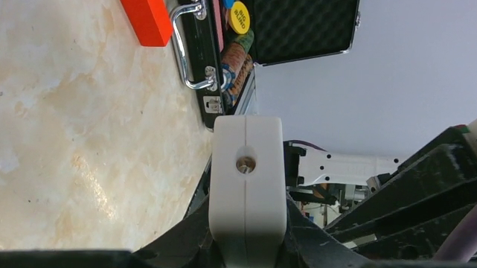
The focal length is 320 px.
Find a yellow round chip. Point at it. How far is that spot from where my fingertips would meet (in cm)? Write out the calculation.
Where the fingertips would meet: at (249, 195), depth ≈ 14.9 cm
Yellow round chip: at (238, 13), depth ≈ 51.7 cm
Forward = object depth - fingertip depth = 51.7 - 14.9 = 36.8 cm
Right of the fingertips ≈ -1.7 cm
Down from the fingertips ≈ -24.5 cm
Total distance = √(forward² + right² + down²) = √(36.8² + (-1.7)² + (-24.5)²) = 44.2 cm
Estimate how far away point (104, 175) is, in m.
0.269
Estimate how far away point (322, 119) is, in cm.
88.1
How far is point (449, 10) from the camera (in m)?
0.641
